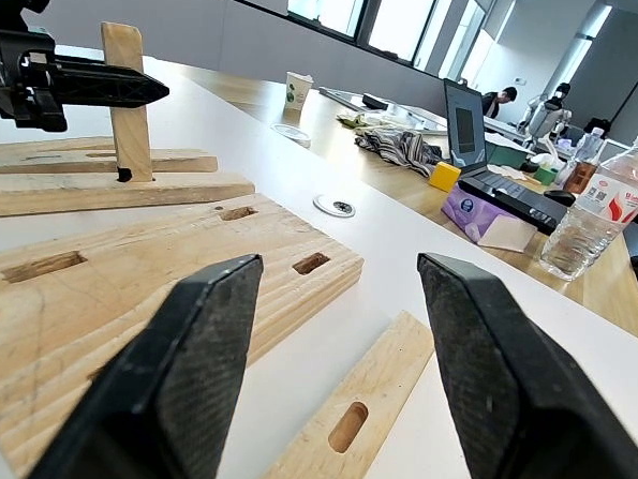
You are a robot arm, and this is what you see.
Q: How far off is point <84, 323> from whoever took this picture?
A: 16.1 cm
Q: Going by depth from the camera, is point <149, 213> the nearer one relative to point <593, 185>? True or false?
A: true
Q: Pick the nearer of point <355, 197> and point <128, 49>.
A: point <128, 49>
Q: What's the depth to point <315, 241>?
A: 27.8 cm
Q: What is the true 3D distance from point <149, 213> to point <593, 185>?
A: 53.4 cm
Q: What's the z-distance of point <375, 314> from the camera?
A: 25.7 cm
